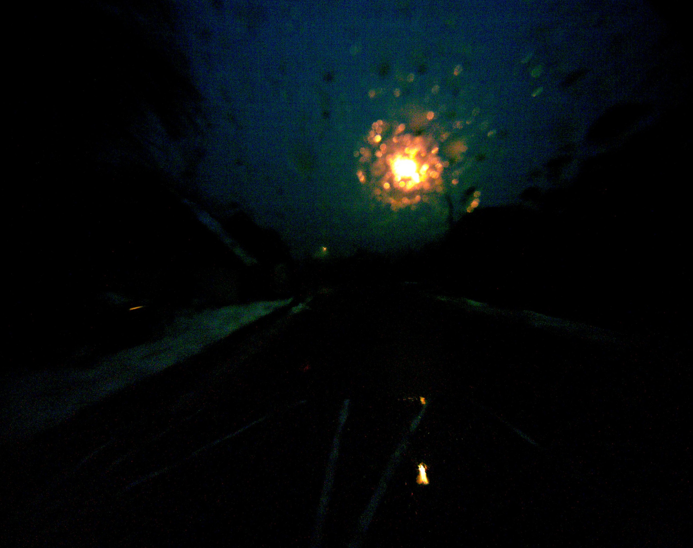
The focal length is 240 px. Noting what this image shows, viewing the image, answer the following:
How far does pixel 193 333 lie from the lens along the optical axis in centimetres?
664

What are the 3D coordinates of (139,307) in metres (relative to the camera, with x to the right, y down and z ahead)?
(-4.40, 0.64, 5.13)

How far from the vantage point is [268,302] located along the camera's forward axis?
16.9 meters

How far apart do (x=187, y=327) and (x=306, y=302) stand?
789 centimetres

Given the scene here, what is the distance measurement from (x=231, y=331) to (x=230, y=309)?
6.76 m

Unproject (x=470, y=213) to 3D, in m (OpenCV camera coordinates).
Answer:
(18.39, -9.56, 36.61)

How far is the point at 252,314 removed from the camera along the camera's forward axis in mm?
9807

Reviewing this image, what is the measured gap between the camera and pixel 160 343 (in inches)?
217

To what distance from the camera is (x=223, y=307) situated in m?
14.4

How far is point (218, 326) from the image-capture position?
7425mm

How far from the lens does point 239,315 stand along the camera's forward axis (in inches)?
385

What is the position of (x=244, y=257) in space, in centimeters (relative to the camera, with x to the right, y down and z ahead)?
(-679, -129, 1593)

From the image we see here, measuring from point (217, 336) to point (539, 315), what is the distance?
10.0 meters

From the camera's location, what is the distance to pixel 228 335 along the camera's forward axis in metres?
6.50

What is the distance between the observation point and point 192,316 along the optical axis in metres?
10.7
